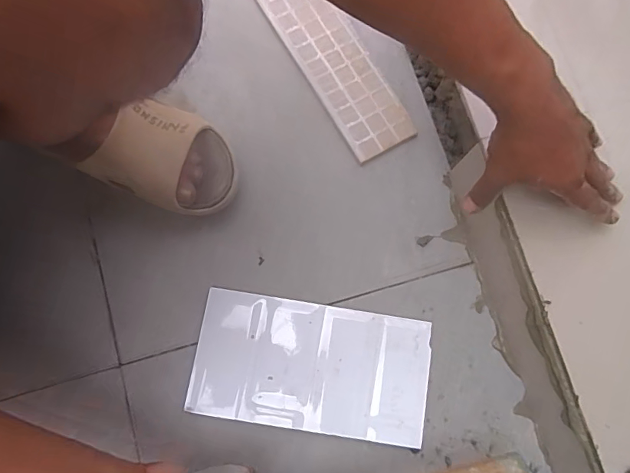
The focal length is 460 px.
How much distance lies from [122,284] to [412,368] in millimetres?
330

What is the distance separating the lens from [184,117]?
0.51 metres

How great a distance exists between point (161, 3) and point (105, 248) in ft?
1.28

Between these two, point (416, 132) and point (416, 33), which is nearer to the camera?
point (416, 33)

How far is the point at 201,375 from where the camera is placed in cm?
47.9

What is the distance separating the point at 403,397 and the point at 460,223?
0.683ft

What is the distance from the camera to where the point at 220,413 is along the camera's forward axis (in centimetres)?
46.4

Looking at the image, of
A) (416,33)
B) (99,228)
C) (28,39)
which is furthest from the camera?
(99,228)

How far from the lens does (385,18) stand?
30.8cm

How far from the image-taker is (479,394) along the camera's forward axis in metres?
0.48

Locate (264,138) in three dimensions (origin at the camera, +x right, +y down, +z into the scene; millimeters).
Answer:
(-61, -118, 562)

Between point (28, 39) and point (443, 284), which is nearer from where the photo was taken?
point (28, 39)

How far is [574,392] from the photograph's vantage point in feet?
1.32

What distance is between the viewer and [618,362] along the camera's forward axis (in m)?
0.42

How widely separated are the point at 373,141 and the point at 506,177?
0.20 meters

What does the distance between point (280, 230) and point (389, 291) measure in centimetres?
14.4

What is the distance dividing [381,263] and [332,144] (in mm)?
156

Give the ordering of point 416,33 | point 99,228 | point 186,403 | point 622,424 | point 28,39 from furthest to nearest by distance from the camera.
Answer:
point 99,228 → point 186,403 → point 622,424 → point 416,33 → point 28,39

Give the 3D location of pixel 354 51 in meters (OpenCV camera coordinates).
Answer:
(0.050, -0.229, 0.577)

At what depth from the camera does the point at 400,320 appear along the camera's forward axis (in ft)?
1.64

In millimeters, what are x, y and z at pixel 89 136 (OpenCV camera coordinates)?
(-221, -98, 462)

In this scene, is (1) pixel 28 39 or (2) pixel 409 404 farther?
(2) pixel 409 404

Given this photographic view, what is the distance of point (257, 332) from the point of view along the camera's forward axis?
49.0cm
